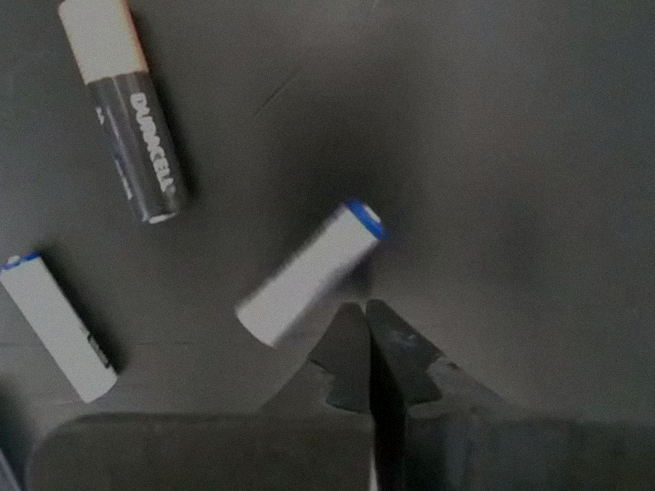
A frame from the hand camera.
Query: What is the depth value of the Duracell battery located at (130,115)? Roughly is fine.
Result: 10 cm
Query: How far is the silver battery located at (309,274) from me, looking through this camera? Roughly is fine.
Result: 12 cm
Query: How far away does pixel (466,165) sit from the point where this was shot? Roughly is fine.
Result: 11 cm
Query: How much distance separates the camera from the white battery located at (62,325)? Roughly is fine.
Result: 11 cm
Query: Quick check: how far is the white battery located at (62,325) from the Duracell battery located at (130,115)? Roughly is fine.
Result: 6 cm
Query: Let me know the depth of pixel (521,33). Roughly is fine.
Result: 10 cm
